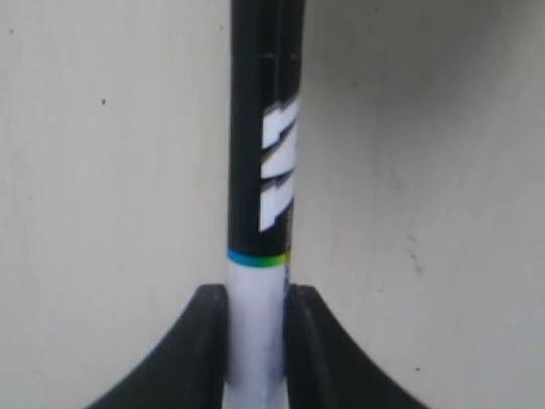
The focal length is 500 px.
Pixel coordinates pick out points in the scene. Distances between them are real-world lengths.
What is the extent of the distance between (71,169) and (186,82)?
5.9 centimetres

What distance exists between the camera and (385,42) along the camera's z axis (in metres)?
0.118

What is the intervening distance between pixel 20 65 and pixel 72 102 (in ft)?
0.066

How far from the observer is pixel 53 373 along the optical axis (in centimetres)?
23.6

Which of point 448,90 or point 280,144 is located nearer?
point 280,144

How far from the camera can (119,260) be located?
18.4cm

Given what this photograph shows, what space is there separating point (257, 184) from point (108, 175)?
86 mm

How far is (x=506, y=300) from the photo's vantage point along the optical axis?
0.141m

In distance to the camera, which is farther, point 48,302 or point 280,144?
point 48,302

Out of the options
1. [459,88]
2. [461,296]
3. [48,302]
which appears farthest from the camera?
[48,302]

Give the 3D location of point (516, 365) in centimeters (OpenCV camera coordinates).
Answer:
(7.1, 4.7, 15.1)

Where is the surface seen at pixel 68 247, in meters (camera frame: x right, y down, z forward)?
(-0.079, 0.017, 0.190)

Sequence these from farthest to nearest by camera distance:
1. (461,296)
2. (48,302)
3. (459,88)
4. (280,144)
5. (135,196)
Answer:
(48,302) > (135,196) > (461,296) > (459,88) > (280,144)

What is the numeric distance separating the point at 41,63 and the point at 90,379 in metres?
0.145

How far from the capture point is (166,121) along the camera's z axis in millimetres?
148

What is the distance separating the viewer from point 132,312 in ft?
0.643

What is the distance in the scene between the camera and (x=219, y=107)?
0.140 metres

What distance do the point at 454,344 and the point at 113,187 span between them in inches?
4.71

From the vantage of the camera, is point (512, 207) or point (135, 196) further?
point (135, 196)

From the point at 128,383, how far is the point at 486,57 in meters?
0.099

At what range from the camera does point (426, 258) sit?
143 mm

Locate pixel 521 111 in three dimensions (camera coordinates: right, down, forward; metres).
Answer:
(0.057, -0.021, 0.116)

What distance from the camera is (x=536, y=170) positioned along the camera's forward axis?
0.399 ft
